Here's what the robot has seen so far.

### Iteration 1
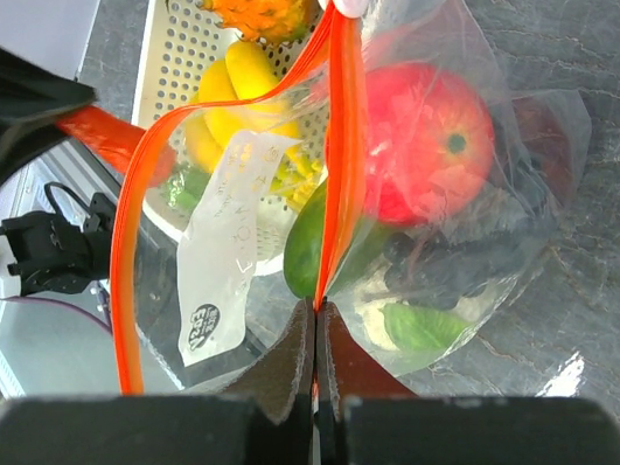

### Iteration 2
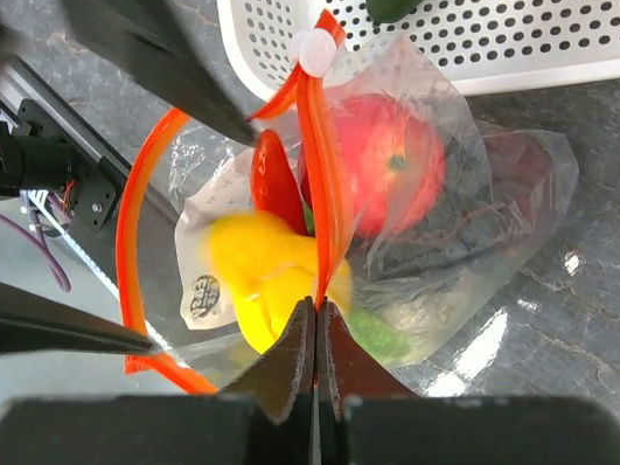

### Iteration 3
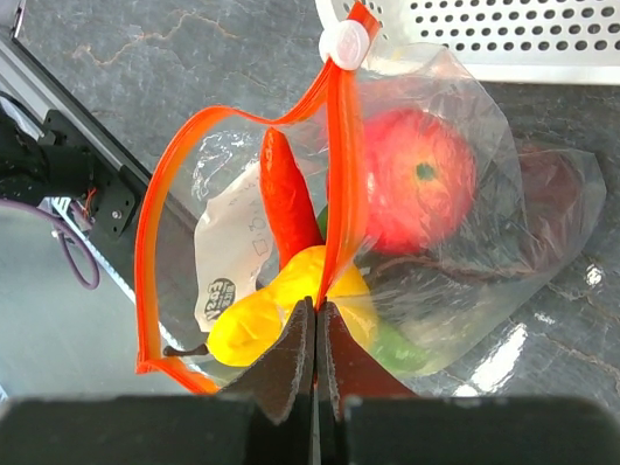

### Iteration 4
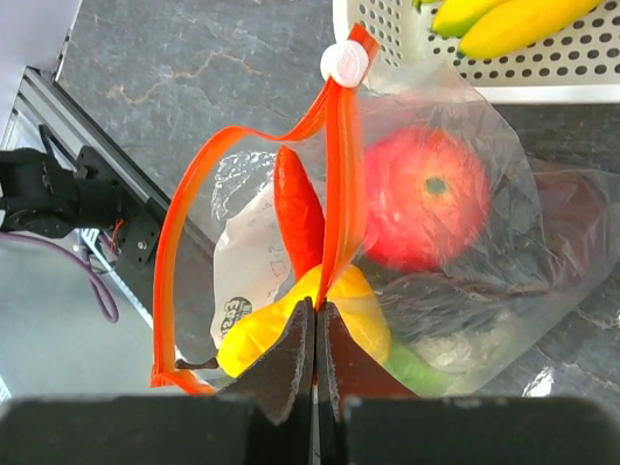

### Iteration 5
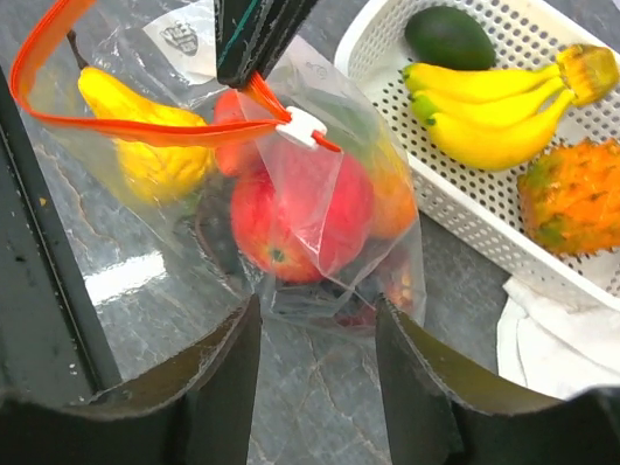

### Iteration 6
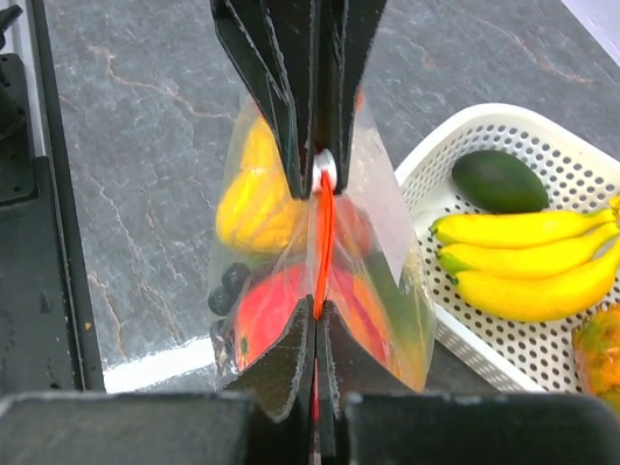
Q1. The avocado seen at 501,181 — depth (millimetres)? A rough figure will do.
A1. 434 millimeters

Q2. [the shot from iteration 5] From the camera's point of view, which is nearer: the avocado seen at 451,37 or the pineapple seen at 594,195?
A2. the pineapple

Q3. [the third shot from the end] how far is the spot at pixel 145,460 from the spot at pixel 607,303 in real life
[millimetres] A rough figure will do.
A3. 359 millimeters

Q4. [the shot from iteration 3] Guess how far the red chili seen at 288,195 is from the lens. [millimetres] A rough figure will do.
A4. 237 millimeters

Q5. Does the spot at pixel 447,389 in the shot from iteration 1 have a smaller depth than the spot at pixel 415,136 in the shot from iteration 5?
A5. yep

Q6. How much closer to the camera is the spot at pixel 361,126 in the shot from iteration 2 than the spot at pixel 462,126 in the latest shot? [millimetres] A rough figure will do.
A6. 206 millimeters

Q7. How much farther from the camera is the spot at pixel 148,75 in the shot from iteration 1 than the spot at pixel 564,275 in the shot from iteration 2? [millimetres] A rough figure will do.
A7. 116 millimeters

